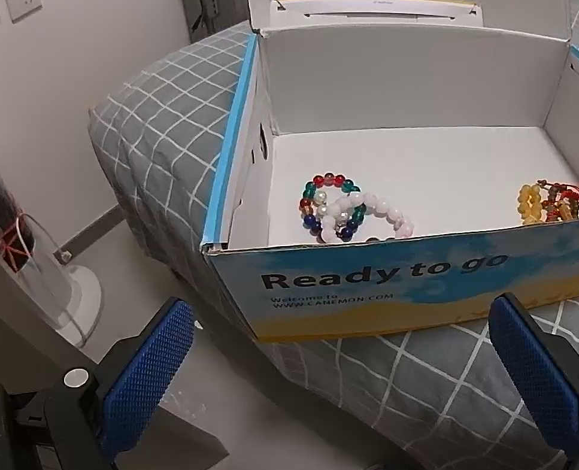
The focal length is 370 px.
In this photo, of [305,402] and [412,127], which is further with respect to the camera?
[305,402]

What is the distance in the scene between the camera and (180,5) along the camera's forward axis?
0.874 m

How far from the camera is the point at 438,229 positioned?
28.7cm

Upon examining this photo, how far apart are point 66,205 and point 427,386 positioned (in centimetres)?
108.5

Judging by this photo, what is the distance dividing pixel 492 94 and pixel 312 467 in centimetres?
72.7

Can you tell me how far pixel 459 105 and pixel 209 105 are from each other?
0.302 meters

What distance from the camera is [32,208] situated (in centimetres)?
88.9

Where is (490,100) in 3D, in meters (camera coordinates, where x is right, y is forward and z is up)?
(0.216, 0.338, 0.144)

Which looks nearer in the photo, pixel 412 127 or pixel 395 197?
pixel 395 197

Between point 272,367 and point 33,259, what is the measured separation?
0.624m

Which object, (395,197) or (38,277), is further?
(38,277)

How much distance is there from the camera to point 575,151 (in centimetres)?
30.0

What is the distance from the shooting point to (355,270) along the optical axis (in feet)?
0.554

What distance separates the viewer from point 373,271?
170 mm

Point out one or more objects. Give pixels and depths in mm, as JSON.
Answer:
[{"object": "box lid", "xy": [379, 9], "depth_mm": 474}]

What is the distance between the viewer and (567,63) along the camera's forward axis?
0.280 meters

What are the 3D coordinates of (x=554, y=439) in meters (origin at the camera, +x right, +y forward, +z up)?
(0.058, 0.058, -0.049)

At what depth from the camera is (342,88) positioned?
1.108 feet
